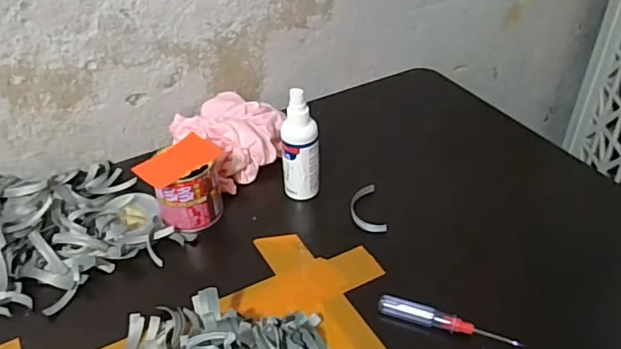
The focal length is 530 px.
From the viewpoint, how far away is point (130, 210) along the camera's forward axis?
1.860 ft

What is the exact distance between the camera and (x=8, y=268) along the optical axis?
1.633 ft

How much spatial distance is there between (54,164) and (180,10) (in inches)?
9.05

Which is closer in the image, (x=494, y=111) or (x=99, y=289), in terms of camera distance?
(x=99, y=289)

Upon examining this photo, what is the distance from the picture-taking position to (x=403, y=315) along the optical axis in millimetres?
466

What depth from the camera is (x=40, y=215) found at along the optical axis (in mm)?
536

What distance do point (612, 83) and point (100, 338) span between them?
837 millimetres

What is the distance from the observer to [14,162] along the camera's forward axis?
1.943ft

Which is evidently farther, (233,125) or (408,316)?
(233,125)

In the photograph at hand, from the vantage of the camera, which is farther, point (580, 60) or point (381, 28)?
point (580, 60)

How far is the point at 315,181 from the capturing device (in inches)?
23.10

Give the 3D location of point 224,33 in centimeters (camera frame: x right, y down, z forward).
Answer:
(-10.4, -17.0, 63.6)

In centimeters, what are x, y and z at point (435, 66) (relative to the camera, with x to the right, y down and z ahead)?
(20.2, -17.6, 85.1)

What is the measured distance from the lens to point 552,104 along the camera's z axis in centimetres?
107.7

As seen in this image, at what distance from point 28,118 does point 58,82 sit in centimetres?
5.2

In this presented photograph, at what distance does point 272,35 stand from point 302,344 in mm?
405

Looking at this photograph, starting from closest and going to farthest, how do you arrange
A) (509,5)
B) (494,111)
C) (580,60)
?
(494,111), (509,5), (580,60)

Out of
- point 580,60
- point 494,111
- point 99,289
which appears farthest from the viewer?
point 580,60

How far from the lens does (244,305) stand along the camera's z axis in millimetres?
485

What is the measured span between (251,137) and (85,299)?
0.792 ft

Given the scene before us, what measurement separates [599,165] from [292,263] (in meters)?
0.644

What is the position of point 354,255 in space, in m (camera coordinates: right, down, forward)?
(0.043, 0.080, 0.520)

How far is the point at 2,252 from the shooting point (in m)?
0.502
